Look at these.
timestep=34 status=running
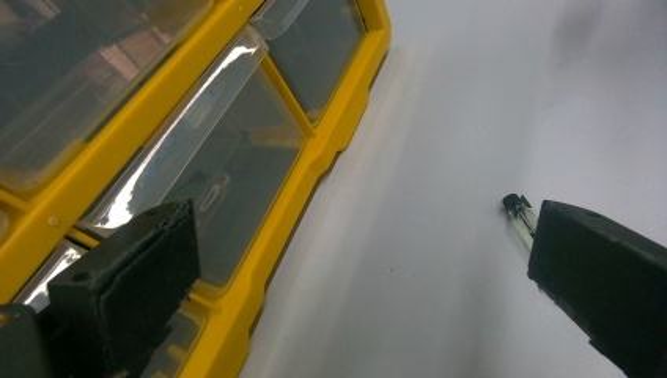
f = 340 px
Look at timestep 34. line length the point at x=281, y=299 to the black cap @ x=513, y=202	13.4 centimetres
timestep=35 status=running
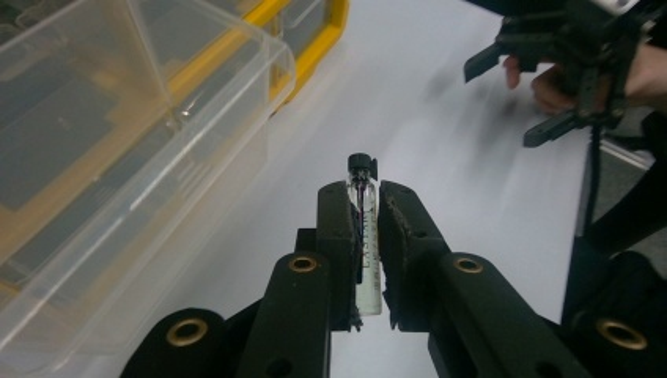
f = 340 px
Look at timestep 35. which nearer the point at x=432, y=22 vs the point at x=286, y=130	the point at x=286, y=130
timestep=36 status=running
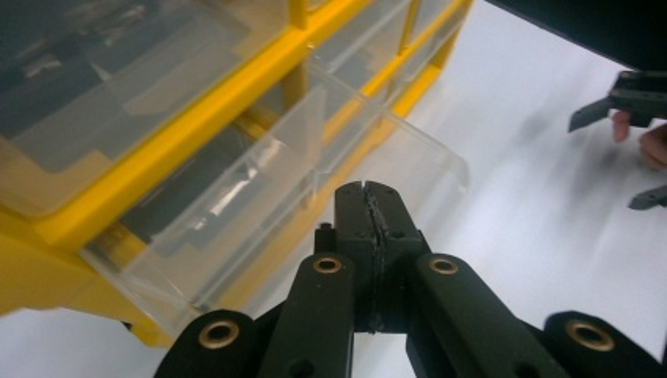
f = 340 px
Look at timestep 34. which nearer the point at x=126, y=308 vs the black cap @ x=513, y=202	the point at x=126, y=308
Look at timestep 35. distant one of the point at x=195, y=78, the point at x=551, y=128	the point at x=551, y=128
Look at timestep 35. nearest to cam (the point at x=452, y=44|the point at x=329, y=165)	the point at x=329, y=165
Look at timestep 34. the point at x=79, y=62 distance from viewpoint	11.6 centimetres
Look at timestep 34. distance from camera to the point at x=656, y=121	16.8 centimetres
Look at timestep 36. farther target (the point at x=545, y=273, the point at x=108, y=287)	the point at x=545, y=273
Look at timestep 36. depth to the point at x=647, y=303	32.2 centimetres
